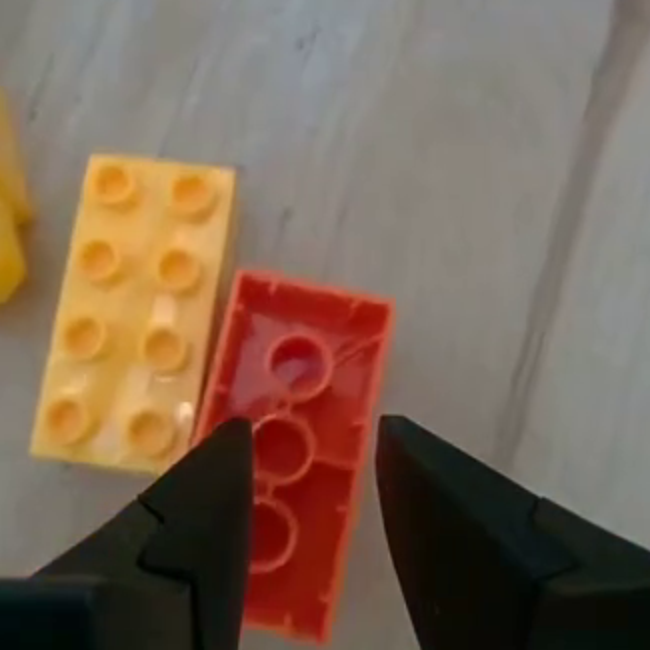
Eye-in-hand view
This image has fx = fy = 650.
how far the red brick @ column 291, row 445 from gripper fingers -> Around 0.3 centimeters, I'd say.
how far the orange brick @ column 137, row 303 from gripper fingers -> Around 4.6 centimeters, I'd say.
